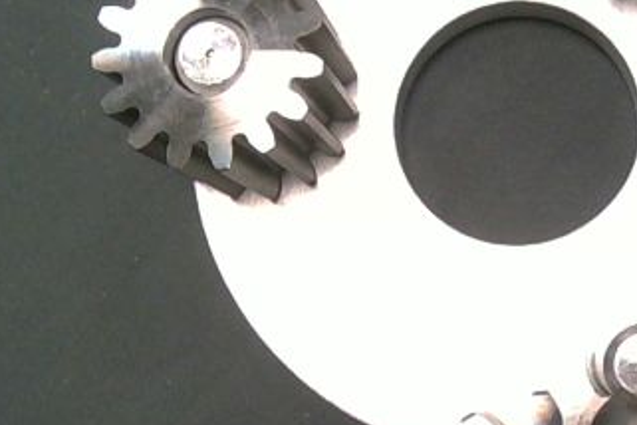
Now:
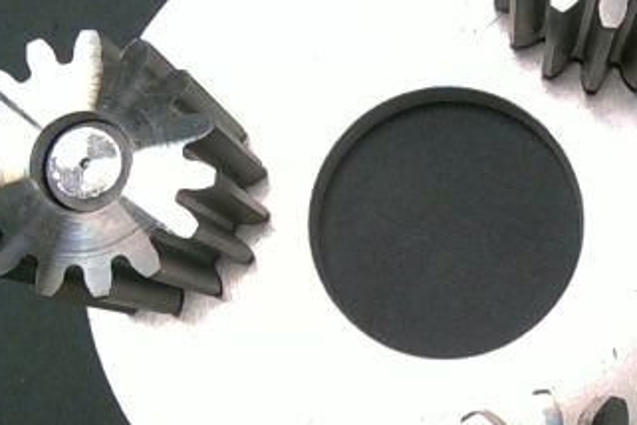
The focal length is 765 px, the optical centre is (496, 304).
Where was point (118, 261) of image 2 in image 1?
[237, 138]
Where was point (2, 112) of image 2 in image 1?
[140, 6]
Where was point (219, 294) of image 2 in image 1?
[313, 183]
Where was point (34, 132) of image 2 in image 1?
[168, 24]
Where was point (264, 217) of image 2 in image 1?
[355, 114]
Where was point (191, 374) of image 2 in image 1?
[287, 252]
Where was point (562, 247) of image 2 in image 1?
[619, 151]
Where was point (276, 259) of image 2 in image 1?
[363, 153]
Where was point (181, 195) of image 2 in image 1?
[293, 83]
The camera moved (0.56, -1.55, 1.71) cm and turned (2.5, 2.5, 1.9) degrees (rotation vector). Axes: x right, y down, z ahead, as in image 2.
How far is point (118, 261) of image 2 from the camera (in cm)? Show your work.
In image 1: (237, 138)
Lens distortion: small
Corrected for the turn = (237, 138) rotated by (-2.5, -2.5, -1.9) degrees = (197, 180)
Disparity in y = 180 - 261 = -81 px
Pixels from centre = 180 - 304 = -124 px
Depth = (focal length · move down - pixels from centre · move ahead) / disparity = (765 · (-1.55) - (-124) · 1.71) / (-81) = (-1185.75 - (-212.04)) / (-81) = -973.71 / (-81) = 12.0 cm
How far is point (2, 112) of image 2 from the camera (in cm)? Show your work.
In image 1: (140, 6)
Lens distortion: too large to triangulate
Depth by eye ≈ 12.0 cm
